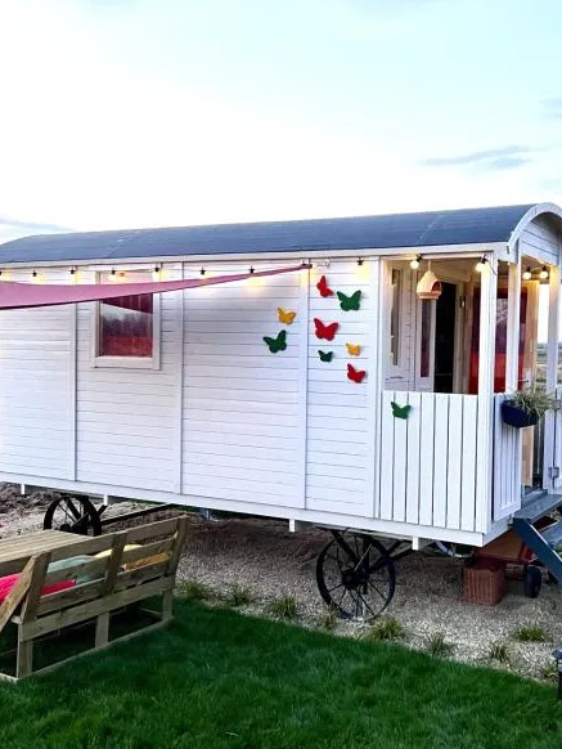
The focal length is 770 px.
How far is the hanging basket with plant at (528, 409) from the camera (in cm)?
573.8
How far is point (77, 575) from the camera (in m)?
4.955
